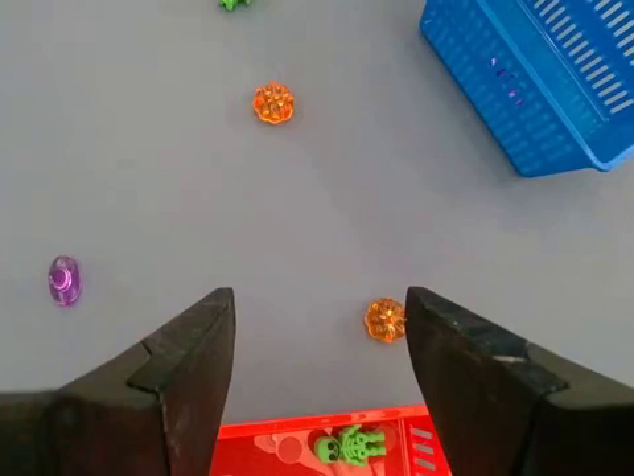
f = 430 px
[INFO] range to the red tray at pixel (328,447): 20.9 centimeters
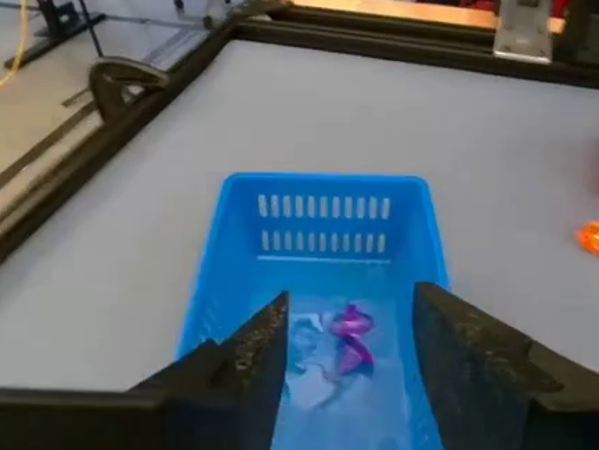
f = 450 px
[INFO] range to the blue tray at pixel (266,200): 25.4 centimeters
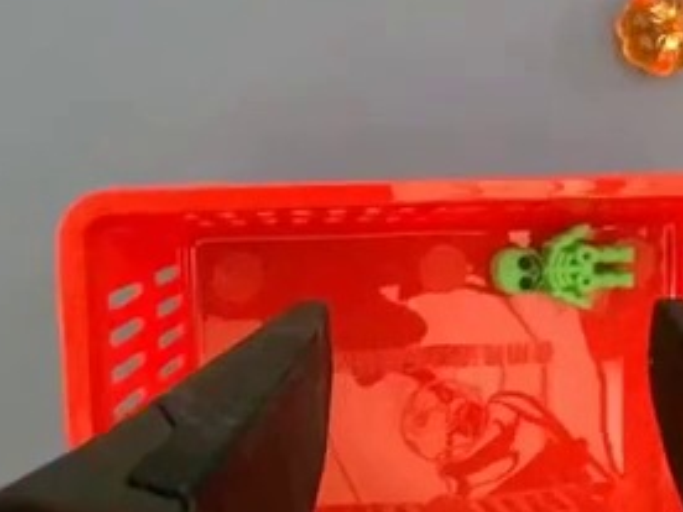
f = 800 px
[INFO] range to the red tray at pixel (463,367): 20.4 centimeters
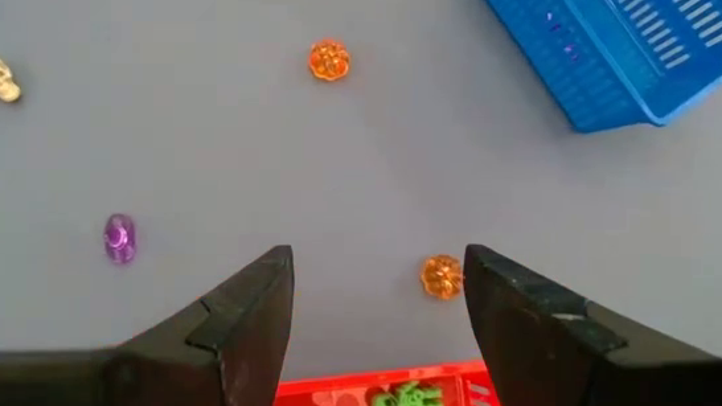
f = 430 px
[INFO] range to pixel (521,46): 28.1 centimeters
